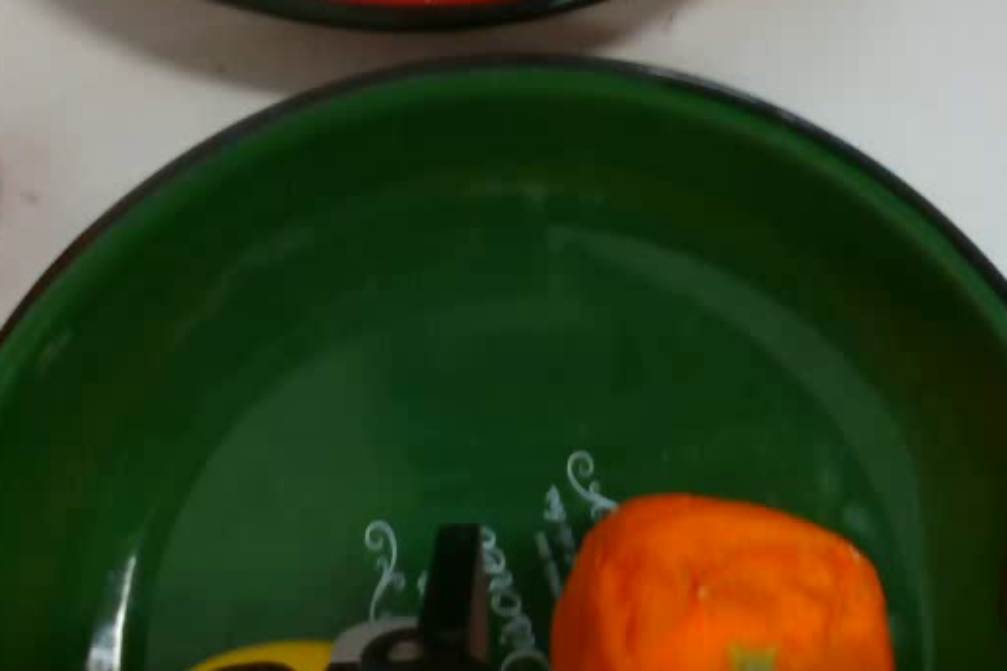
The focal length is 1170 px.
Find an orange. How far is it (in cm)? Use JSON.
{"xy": [714, 617], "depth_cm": 18.4}
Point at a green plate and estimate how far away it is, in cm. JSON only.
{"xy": [512, 296], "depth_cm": 24.1}
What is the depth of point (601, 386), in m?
0.24
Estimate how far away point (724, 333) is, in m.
0.24
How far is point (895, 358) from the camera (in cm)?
23.2
